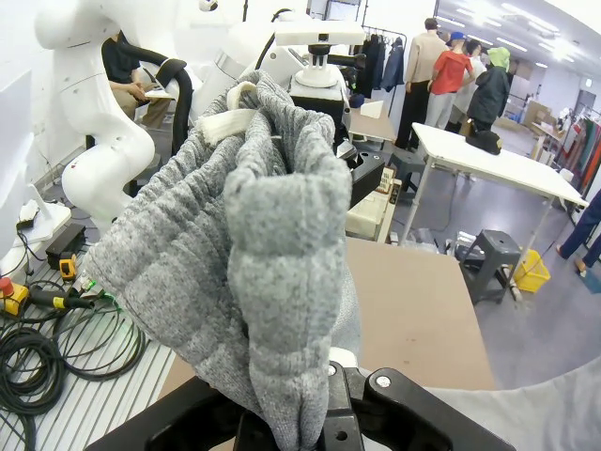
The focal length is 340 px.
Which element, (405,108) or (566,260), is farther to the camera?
(405,108)

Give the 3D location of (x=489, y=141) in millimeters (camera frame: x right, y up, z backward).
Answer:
(1159, 576, -1815)

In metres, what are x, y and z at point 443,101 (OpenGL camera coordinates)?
(1.612, 1.517, -3.412)

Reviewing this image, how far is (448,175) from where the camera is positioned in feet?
12.437

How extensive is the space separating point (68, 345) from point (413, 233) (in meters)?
2.413

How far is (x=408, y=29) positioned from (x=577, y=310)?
3.653m

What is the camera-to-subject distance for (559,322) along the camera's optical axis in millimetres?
1916

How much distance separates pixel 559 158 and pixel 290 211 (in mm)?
5638

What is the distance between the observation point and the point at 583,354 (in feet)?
5.435

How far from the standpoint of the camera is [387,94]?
3.954 metres

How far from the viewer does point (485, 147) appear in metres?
1.848

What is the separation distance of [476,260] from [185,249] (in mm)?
2403

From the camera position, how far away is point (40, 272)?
0.770 metres

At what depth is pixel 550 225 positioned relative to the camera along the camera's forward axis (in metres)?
3.186

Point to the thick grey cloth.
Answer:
(254,254)

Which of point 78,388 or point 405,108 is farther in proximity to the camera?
point 405,108

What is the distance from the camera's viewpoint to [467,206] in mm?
3191

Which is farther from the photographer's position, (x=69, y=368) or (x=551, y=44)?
(x=551, y=44)
